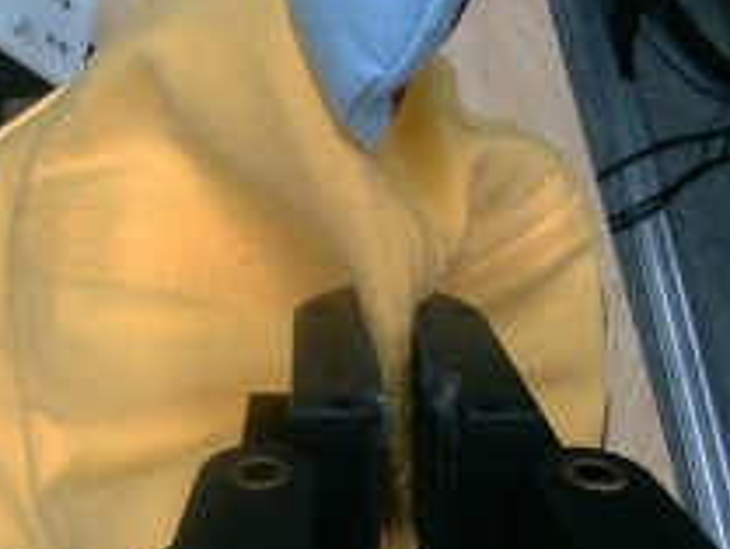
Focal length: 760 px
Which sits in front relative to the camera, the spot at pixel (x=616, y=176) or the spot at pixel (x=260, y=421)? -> The spot at pixel (x=260, y=421)
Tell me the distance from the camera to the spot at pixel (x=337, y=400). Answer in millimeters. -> 80 millimetres
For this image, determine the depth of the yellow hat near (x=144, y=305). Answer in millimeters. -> 133 millimetres
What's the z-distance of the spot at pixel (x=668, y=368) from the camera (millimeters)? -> 1346 millimetres
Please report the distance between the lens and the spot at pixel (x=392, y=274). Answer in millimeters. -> 105 millimetres
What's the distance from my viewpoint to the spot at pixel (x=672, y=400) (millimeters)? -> 1330 millimetres
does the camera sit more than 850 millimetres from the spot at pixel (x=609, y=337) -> No
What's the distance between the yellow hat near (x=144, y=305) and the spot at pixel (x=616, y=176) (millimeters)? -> 1392 millimetres
